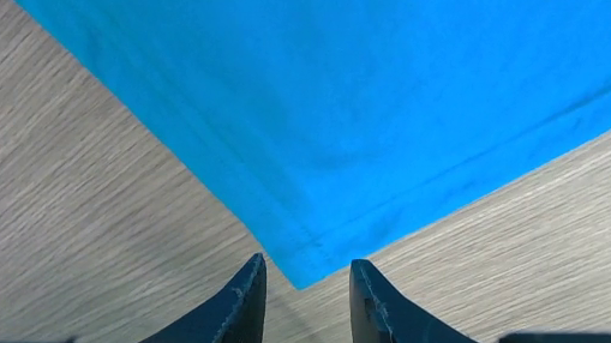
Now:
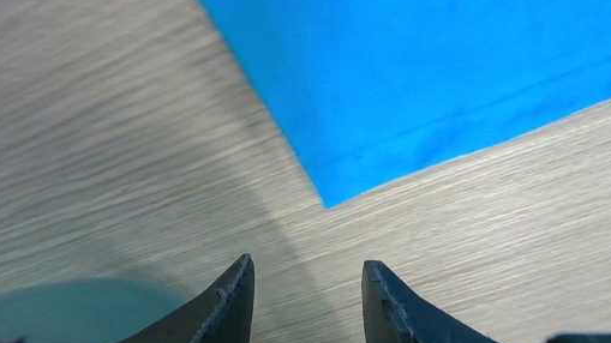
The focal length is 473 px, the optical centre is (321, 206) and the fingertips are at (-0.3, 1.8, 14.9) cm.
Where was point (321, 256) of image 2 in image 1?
[321, 329]
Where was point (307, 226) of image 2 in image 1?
[296, 306]
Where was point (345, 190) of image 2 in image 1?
[311, 274]
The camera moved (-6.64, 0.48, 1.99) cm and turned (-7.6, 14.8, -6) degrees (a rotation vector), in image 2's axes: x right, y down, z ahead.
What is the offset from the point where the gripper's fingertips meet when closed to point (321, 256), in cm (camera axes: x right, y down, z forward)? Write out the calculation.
Same point in image 1: (321, 329)
Lens distortion: small
Without the rotation = (321, 329) rotated by (7.6, -14.8, 6) degrees = (188, 260)
Parallax in x = 188 - 321 = -133 px
Pixels from centre = 188 - 321 = -133 px
Depth = (focal length · move right - pixels from centre · move ahead) / parallax = (473 · (-6.64) - (-133) · 1.99) / (-133) = (-3140.72 - (-264.67)) / (-133) = -2876.05 / (-133) = 21.6 cm
Right of the camera = (x - centre x) · depth / focal length = (321 - 321) · 21.6 / 473 = 0.0 cm
Down from the camera = (y - centre y) · depth / focal length = (256 - 206) · 21.6 / 473 = 2.3 cm
Offset = (right, down, depth) - fingertips = (0.0, 2.3, 21.6) - (-0.3, 1.8, 14.9) = (0.3, 0.5, 6.7) cm
Between the fingers? no
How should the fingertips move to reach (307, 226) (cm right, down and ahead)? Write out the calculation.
Same point in image 1: (296, 306)
Lens distortion: small
Without the rotation = (296, 306) rotated by (7.6, -14.8, 6) degrees = (163, 235)
Parallax in x = 163 - 307 = -144 px
Pixels from centre = 163 - 321 = -158 px
Depth = (focal length · move right - pixels from centre · move ahead) / parallax = (473 · (-6.64) - (-158) · 1.99) / (-144) = (-3140.72 - (-314.42)) / (-144) = -2826.3 / (-144) = 19.6 cm
Right of the camera = (x - centre x) · depth / focal length = (307 - 321) · 19.6 / 473 = -0.6 cm
Down from the camera = (y - centre y) · depth / focal length = (226 - 206) · 19.6 / 473 = 0.8 cm
Offset = (right, down, depth) - fingertips = (-0.6, 0.8, 19.6) - (-0.3, 1.8, 14.9) = (-0.3, -1.0, 4.7) cm
Between the fingers? no
